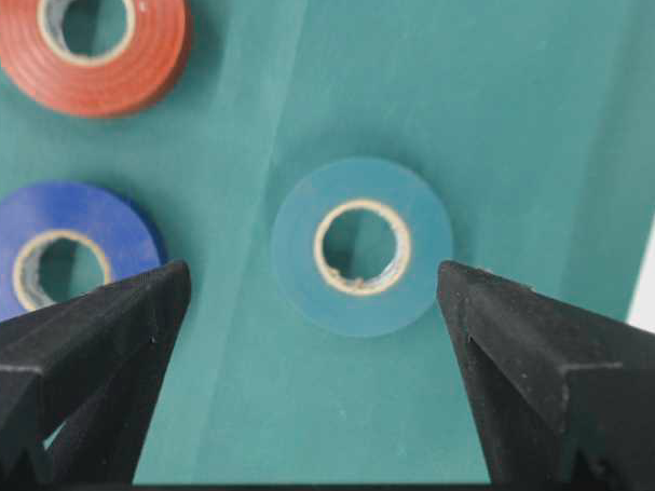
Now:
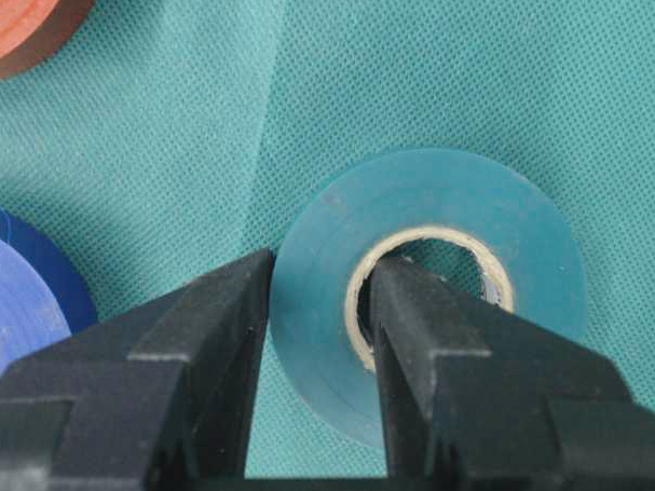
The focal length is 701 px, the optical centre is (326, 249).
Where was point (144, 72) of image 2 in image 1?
[206, 116]
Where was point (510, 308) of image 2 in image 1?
[407, 255]
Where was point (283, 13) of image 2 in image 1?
[286, 88]
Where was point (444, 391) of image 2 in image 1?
on the gripper
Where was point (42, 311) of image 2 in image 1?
[144, 246]
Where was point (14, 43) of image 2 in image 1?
[141, 98]
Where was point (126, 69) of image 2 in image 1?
[196, 114]
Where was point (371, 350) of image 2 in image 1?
[329, 276]
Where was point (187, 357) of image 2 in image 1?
on the gripper
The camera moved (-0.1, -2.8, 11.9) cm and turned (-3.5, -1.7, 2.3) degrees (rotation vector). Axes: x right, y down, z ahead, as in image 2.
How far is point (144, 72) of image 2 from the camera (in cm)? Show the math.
In image 1: (206, 116)
Lens distortion: small
Corrected for the turn = (206, 116) rotated by (3.5, 1.7, -2.3) degrees = (220, 76)
Shift in x = 220 - 144 = 76 px
Pixels from centre = 220 - 326 = -106 px
Depth = (focal length * move right - pixels from centre * move ahead) / shift = (701 * (-0.1) - (-106) * 11.9) / 76 = (-70.1 - (-1261.4)) / 76 = 1191.3 / 76 = 15.7 cm
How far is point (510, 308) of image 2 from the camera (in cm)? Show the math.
In image 1: (407, 255)
Lens distortion: small
Corrected for the turn = (407, 255) rotated by (3.5, 1.7, -2.3) degrees = (428, 208)
Shift in y = 208 - 308 = -100 px
Pixels from centre = 208 - 249 = -41 px
Depth = (focal length * move down - pixels from centre * move ahead) / shift = (701 * (-2.8) - (-41) * 11.9) / (-100) = (-1962.8 - (-487.9)) / (-100) = -1474.9 / (-100) = 14.7 cm
